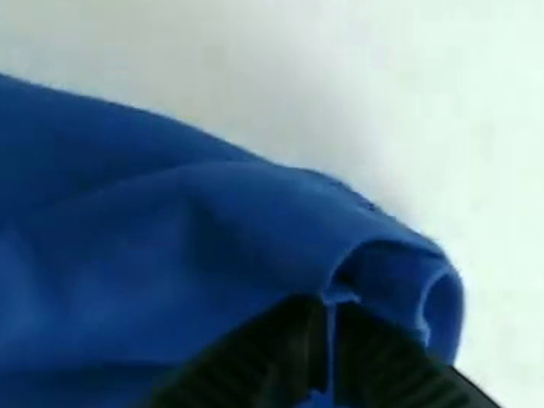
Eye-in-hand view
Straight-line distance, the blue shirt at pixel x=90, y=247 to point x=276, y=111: 5.1 cm.
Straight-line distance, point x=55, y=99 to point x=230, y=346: 7.2 cm.
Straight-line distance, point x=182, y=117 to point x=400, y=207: 5.6 cm.
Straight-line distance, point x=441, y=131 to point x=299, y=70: 3.6 cm.
